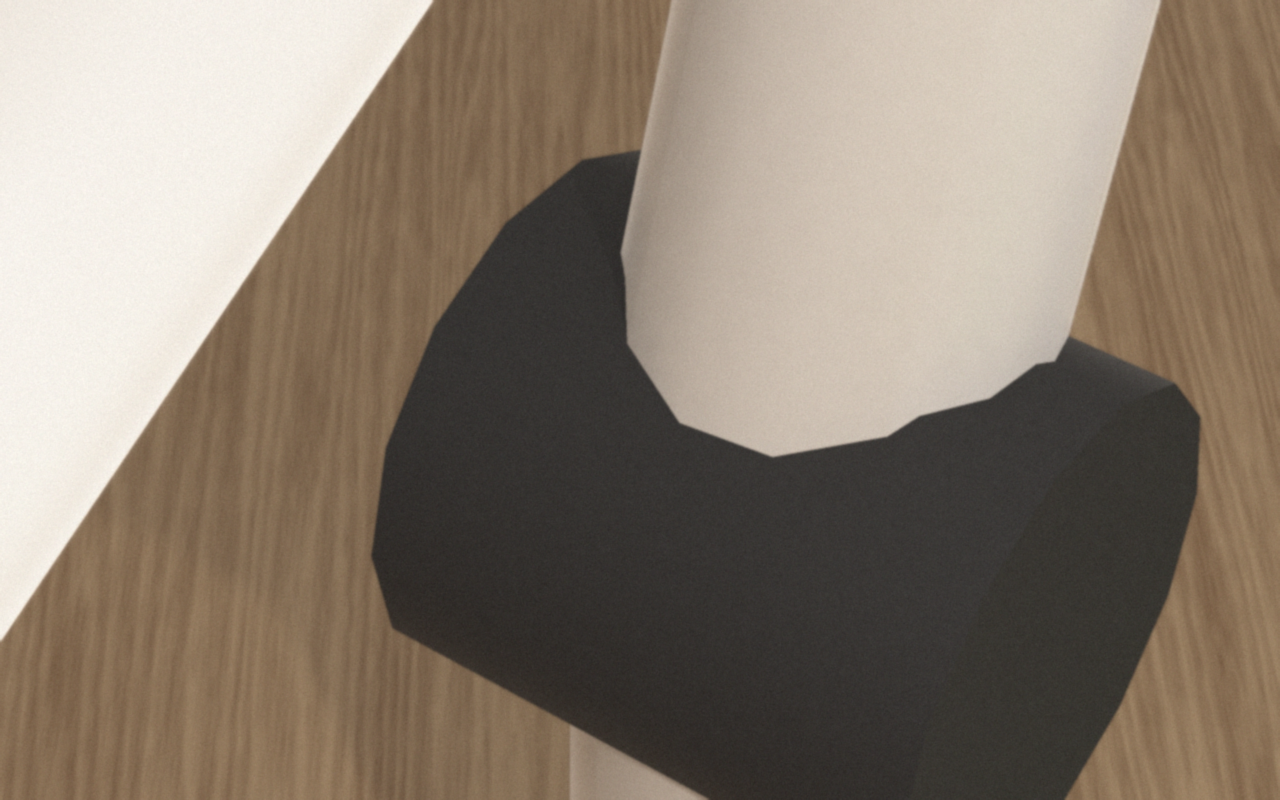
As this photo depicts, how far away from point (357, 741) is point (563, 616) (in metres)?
0.268

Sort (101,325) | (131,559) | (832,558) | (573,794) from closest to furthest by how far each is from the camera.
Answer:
1. (101,325)
2. (832,558)
3. (573,794)
4. (131,559)

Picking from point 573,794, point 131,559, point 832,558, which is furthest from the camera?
point 131,559

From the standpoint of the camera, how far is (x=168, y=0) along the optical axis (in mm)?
304

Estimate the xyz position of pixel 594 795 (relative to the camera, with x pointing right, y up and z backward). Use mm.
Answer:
(-9, -77, -642)

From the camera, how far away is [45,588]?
885mm

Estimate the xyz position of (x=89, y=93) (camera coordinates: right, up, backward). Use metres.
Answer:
(-0.050, 0.028, -0.300)

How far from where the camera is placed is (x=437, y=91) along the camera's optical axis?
41.49 inches

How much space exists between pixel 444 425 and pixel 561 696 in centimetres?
5.5

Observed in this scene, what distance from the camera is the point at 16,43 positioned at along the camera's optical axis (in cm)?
29.6

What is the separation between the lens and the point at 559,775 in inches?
33.01

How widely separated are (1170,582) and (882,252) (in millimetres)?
124

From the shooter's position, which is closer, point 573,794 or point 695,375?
point 695,375

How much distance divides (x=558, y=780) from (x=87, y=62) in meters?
0.553

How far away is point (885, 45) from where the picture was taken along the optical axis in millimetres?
533

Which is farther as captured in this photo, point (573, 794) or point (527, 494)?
point (573, 794)

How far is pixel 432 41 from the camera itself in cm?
107.4

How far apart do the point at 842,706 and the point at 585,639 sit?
0.053 m

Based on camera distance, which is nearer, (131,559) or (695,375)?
(695,375)

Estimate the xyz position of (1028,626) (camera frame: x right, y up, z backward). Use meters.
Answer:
(0.068, -0.039, -0.575)

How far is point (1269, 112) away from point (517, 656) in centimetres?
52.0

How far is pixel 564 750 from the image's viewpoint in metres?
0.845

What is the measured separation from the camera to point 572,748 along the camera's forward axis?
25.79 inches
